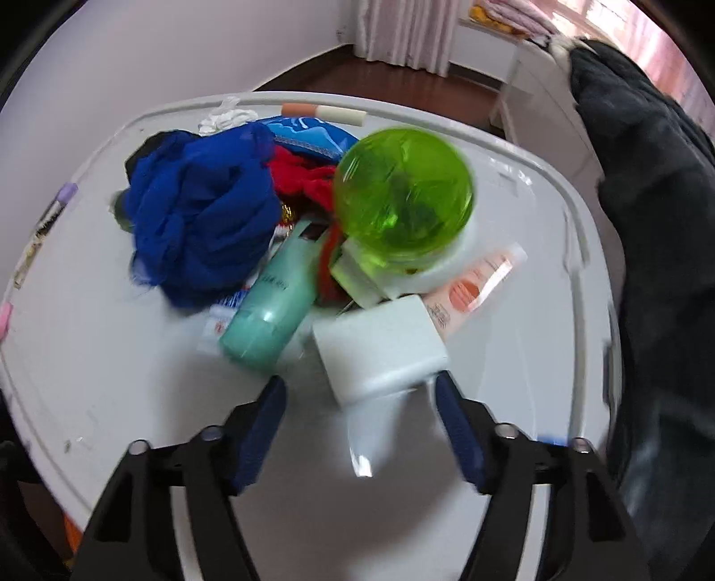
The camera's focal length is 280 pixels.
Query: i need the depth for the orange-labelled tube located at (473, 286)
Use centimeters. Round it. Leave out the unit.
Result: 14
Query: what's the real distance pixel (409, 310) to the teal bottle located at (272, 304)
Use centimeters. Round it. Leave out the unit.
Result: 6
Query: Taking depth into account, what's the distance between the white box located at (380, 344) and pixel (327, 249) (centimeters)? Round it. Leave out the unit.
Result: 5
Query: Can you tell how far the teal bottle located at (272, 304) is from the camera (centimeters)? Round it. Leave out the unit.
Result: 12
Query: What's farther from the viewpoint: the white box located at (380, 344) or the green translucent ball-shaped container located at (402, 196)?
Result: white box
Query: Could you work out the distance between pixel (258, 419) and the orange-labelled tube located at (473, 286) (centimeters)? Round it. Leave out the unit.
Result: 12
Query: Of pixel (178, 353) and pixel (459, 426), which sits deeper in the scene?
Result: pixel (178, 353)
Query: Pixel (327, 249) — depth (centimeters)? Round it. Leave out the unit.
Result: 12
